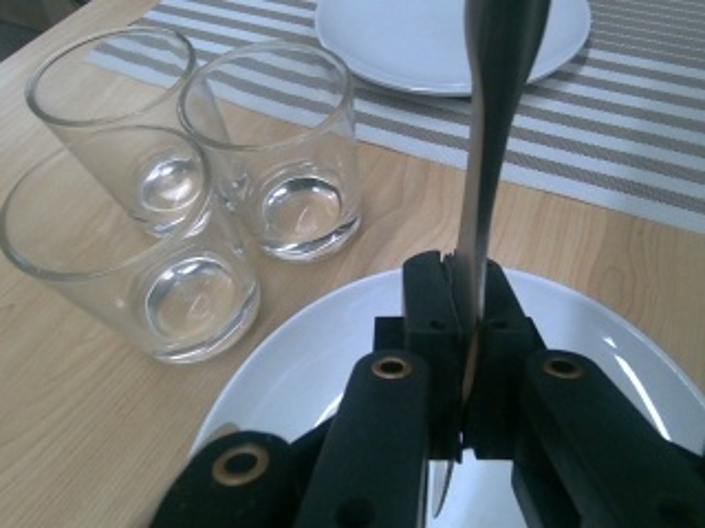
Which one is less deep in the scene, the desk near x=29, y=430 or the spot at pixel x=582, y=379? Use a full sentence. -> From the camera's viewpoint, the closer of the desk near x=29, y=430 and the spot at pixel x=582, y=379 is the spot at pixel x=582, y=379.
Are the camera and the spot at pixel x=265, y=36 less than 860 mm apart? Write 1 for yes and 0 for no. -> 1
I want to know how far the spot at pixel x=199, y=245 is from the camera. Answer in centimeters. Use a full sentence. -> The z-distance from the camera to the spot at pixel x=199, y=245 is 17.7 cm.
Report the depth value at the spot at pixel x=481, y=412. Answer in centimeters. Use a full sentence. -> Seen from the camera, the spot at pixel x=481, y=412 lies at a depth of 7.9 cm.
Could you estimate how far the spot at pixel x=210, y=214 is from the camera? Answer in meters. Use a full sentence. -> The z-distance from the camera to the spot at pixel x=210, y=214 is 0.177 m.
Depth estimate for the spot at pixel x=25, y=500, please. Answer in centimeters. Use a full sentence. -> From the lens, the spot at pixel x=25, y=500 is about 20.4 cm away.
